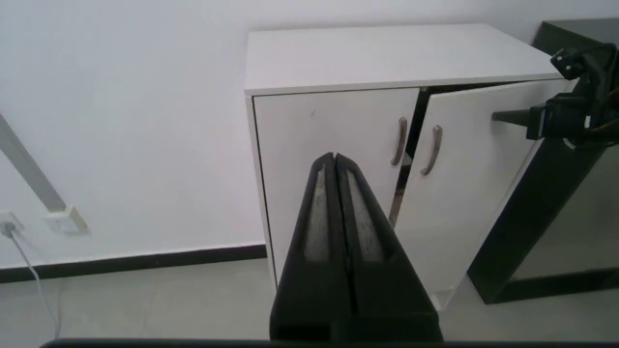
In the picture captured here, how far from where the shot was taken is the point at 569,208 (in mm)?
788

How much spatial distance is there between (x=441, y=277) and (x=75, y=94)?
1102mm

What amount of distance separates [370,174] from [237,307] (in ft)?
2.526

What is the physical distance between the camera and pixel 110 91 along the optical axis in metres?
0.763

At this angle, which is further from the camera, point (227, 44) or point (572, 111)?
point (227, 44)

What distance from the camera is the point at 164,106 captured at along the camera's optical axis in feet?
2.655

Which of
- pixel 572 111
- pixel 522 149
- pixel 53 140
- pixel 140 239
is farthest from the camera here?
pixel 140 239

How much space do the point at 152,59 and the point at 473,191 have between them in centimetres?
79.4

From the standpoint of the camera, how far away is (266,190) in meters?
0.606

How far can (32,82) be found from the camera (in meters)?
0.728

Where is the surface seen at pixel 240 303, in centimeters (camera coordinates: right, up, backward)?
(-24.4, -44.6, -112.7)

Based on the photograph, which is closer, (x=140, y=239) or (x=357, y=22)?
(x=357, y=22)

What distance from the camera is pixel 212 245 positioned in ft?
3.880

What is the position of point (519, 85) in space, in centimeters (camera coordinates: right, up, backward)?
(36.2, 15.9, -53.9)

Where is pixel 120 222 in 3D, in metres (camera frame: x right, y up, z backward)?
(-0.628, -0.149, -1.051)

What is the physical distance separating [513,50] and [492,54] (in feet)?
0.183

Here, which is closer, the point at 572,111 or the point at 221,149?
the point at 572,111

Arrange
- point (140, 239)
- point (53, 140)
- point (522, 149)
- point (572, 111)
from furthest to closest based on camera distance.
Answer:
point (140, 239) > point (53, 140) > point (522, 149) > point (572, 111)

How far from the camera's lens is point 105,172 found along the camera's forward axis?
913mm

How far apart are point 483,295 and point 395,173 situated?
80.5 cm

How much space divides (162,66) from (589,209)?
112.4 centimetres

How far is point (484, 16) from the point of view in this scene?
0.773 meters

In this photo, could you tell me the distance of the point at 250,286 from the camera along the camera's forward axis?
1167 mm
